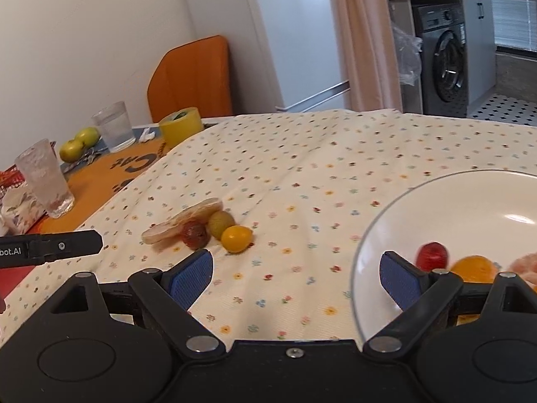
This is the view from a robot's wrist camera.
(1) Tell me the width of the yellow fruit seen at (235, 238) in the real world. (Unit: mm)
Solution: Around 26 mm, I'd say.
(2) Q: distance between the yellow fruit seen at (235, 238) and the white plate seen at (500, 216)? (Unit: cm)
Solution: Approximately 22.4 cm.
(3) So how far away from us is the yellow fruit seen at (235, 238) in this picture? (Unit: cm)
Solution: Roughly 26.6 cm.
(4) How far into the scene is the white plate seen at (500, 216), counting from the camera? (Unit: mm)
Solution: About 209 mm from the camera.
